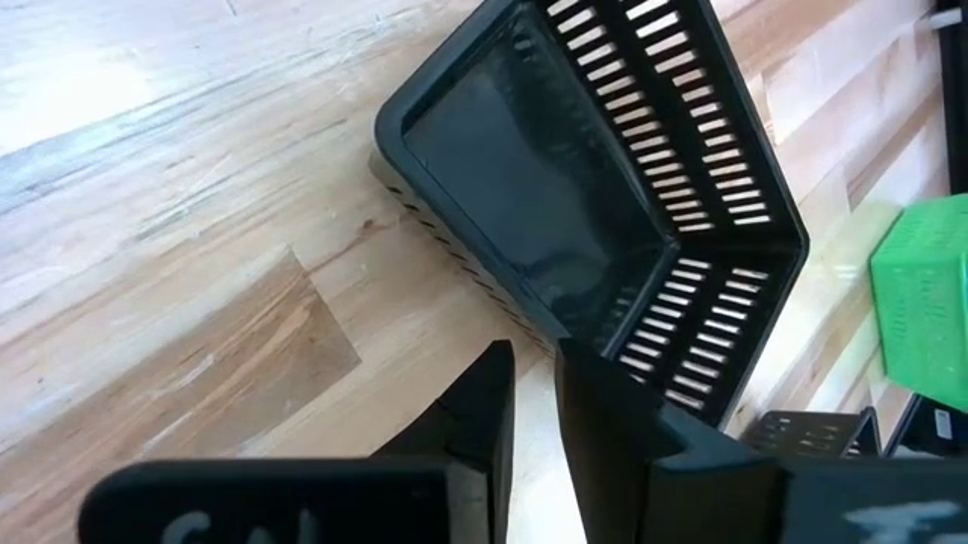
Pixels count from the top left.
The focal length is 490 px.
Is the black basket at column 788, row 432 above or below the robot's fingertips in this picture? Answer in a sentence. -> In the picture, the black basket at column 788, row 432 is below the robot's fingertips.
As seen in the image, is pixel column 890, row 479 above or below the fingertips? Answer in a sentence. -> In the image, pixel column 890, row 479 is below the fingertips.
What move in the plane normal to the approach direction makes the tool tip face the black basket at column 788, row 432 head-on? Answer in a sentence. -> The offset is 158 millimeters to the right and 121 millimeters down.
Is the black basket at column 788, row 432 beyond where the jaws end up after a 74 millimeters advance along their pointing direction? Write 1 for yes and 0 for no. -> 1
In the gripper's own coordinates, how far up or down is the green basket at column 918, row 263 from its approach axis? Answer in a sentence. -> The gripper's vertical error to the green basket at column 918, row 263, expressed in its own frame, is 53 millimeters down.
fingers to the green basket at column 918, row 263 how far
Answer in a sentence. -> Distance is 379 millimeters.
